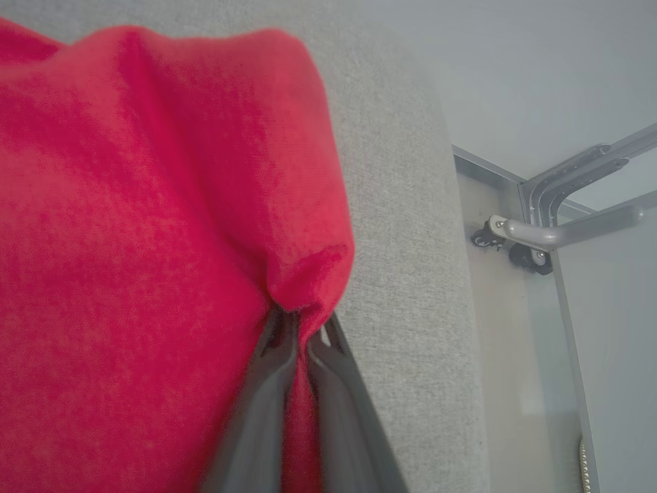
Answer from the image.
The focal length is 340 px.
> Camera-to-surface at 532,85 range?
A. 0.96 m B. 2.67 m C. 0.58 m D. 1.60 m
C. 0.58 m
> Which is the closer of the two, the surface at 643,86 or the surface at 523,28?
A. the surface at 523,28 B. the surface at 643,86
A. the surface at 523,28
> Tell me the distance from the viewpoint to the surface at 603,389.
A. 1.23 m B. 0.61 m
B. 0.61 m
